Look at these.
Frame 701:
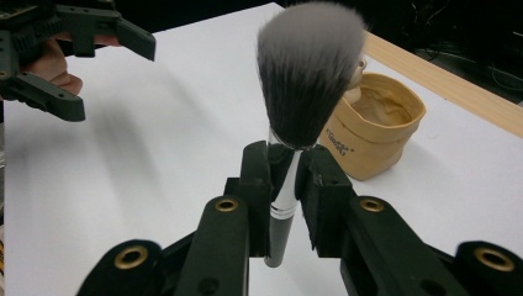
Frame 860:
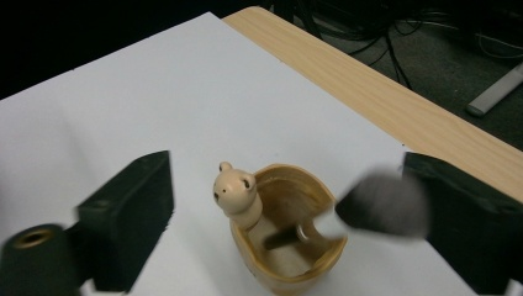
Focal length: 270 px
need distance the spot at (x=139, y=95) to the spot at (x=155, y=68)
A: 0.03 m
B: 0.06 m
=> B: 0.06 m
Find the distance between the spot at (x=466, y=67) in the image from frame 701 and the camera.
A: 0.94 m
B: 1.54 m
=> B: 1.54 m
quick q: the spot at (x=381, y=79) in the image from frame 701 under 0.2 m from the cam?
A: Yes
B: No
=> B: No
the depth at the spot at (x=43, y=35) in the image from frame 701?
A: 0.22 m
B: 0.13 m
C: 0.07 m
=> A: 0.22 m
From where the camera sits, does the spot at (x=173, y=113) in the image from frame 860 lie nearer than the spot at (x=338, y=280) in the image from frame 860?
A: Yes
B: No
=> B: No
